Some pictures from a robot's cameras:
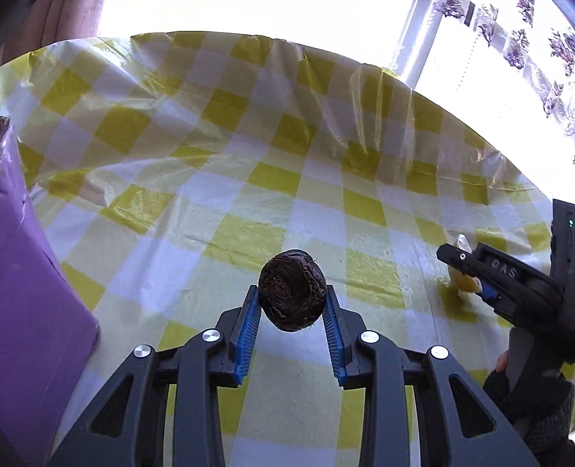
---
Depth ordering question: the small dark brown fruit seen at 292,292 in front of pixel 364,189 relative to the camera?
yes

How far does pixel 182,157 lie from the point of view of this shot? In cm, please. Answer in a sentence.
Pixel 182,157 sits 25.1cm from the camera.

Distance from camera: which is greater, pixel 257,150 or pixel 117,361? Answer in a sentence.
From the camera's viewpoint, the farther of pixel 257,150 and pixel 117,361 is pixel 257,150.

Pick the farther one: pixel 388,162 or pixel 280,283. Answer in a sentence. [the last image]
Comparing how far pixel 388,162 and pixel 280,283 are from the camera, the farther is pixel 388,162.

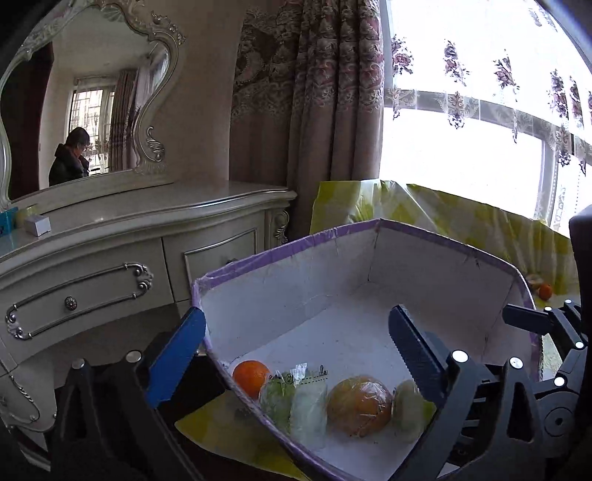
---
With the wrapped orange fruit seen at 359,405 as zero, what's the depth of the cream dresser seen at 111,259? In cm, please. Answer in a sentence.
How much farther the cream dresser seen at 111,259 is than the wrapped orange fruit seen at 359,405 from the camera: 15.4cm.

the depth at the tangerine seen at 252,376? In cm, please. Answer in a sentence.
The z-distance from the camera to the tangerine seen at 252,376 is 17.5cm.

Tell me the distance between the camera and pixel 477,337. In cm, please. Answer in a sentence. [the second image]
From where the picture was taken, pixel 477,337 is about 24.1cm away.

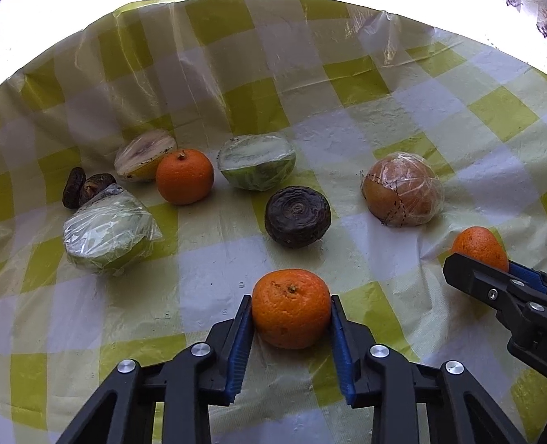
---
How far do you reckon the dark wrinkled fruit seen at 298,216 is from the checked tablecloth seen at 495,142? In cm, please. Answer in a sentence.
The direct distance between the dark wrinkled fruit seen at 298,216 and the checked tablecloth seen at 495,142 works out to 18.2cm.

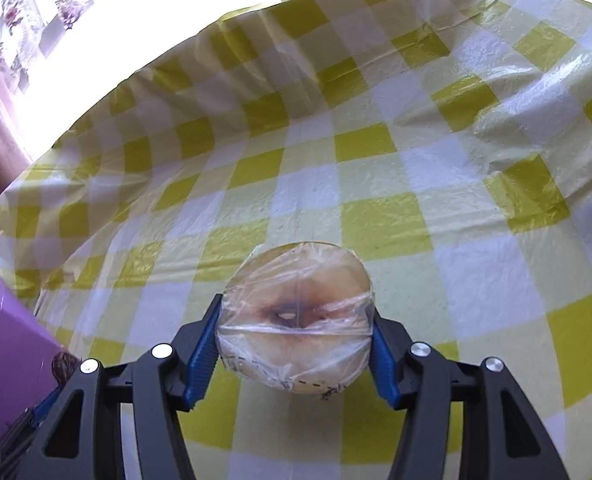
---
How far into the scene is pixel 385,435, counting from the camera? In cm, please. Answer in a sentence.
By my estimate, pixel 385,435 is 8.8cm from the camera.

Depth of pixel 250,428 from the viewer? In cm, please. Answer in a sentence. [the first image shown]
Looking through the camera, pixel 250,428 is about 9.0cm away.

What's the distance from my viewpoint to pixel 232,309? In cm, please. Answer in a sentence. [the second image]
Pixel 232,309 is at a depth of 20.4cm.

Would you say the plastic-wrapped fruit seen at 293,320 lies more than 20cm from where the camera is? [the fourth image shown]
no

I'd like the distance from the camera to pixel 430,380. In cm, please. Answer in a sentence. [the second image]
Pixel 430,380 sits 6.2cm from the camera.

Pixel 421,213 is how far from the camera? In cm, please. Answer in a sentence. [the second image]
Along the camera's viewing axis, pixel 421,213 is 46.5cm out.

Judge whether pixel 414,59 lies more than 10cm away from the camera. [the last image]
yes

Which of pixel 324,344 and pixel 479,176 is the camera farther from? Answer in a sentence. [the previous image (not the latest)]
Of the pair pixel 324,344 and pixel 479,176, the one farther out is pixel 479,176.

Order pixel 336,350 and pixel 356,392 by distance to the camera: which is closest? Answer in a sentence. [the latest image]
Of pixel 336,350 and pixel 356,392, the shallower in depth is pixel 336,350.

